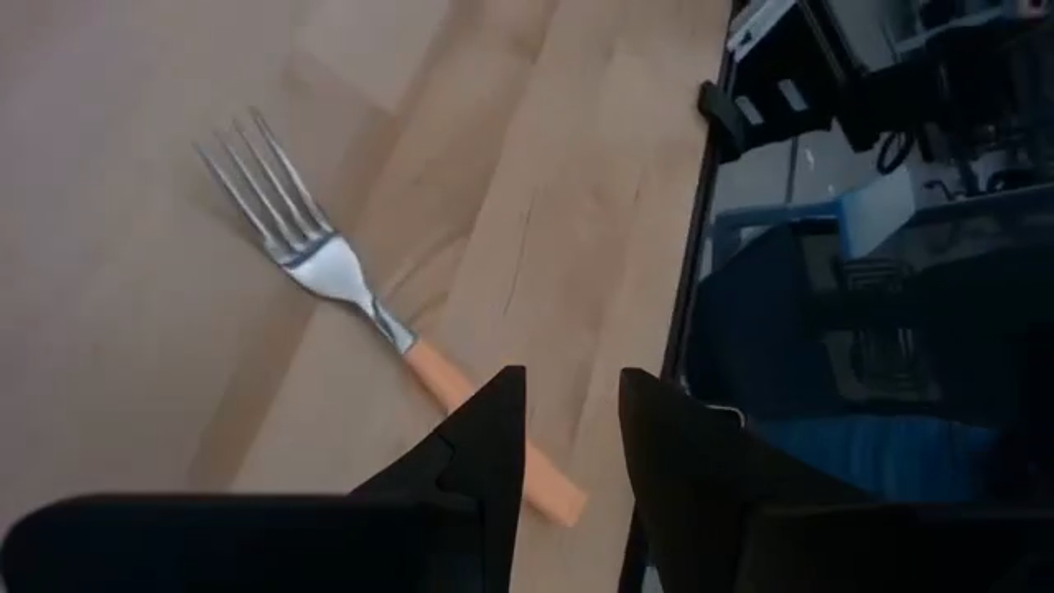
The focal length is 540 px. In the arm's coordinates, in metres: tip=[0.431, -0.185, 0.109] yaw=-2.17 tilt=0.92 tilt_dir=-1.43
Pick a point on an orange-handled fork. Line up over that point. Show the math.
Orange-handled fork: pixel (308, 249)
Where the gripper would land: (345, 405)
Gap right in the image: about -0.019 m
Gap up in the image: about 0.051 m
Image right, in the arm's axes = (cos(yaw), sin(yaw)) = (cos(-2.17), sin(-2.17)) = (-0.564, -0.826)
Image up, in the arm's axes = (-sin(yaw), cos(yaw)) = (0.826, -0.564)
Move = gap right * image right + gap up * image up = -0.019 * (-0.564, -0.826) + 0.051 * (0.826, -0.564) = (0.053, -0.013) m
New position = tip + move = (0.431, -0.185) + (0.053, -0.013) = (0.484, -0.198) m
Length of the move = sqrt(0.053^2 + (-0.013)^2) = 0.055 m
Lined up before moving (within 0.02 m)? 0.055 >= 0.02, so no
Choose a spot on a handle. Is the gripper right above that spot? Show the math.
Handle: pixel (554, 494)
Where the gripper would land: (345, 405)
Gap right in the image: about 0.097 m
Gap up in the image: about -0.037 m
Image right, in the arm's axes = (cos(yaw), sin(yaw)) = (cos(-2.17), sin(-2.17)) = (-0.564, -0.826)
Image up, in the arm's axes = (-sin(yaw), cos(yaw)) = (0.826, -0.564)
Move = gap right * image right + gap up * image up = 0.097 * (-0.564, -0.826) + (-0.037) * (0.826, -0.564) = (-0.085, -0.059) m
New position = tip + move = (0.431, -0.185) + (-0.085, -0.059) = (0.346, -0.244) m
Length of the move = sqrt((-0.085)^2 + (-0.059)^2) = 0.103 m
Lined up (within 0.02 m)? 0.103 >= 0.02, so no
